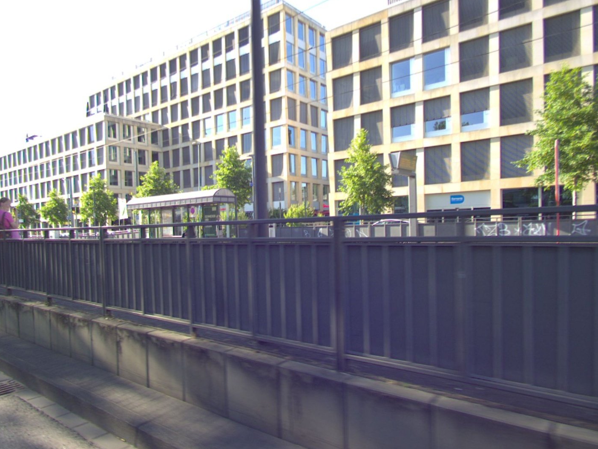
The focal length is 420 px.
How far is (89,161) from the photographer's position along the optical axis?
67.7 metres

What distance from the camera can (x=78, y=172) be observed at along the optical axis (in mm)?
69425

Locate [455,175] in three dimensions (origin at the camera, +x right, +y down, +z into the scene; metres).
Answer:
(12.03, -3.63, 34.60)

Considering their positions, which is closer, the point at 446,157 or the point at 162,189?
the point at 446,157

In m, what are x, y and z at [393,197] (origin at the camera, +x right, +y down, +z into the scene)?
(7.95, -2.21, 37.41)

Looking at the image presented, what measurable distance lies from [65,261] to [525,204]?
465cm

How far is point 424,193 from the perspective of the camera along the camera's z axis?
35866 millimetres

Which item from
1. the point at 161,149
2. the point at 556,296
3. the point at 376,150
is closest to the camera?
the point at 556,296

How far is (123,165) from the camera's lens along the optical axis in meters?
66.9

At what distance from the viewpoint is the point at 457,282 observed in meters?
2.26

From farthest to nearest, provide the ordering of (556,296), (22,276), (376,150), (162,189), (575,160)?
(162,189) → (376,150) → (575,160) → (22,276) → (556,296)

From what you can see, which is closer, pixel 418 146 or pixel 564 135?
pixel 564 135

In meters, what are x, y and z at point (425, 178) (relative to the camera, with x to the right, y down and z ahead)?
(10.20, -3.68, 36.19)

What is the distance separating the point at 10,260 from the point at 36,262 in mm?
893

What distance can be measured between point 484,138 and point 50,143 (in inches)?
2898

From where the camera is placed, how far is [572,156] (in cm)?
2308

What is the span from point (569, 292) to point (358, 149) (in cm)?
3084

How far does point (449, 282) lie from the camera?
2.27 metres

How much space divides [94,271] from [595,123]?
88.6 ft

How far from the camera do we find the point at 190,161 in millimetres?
68562

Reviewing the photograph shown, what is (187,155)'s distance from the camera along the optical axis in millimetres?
69412

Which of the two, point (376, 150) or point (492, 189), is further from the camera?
point (376, 150)

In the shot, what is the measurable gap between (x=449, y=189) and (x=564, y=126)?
443 inches
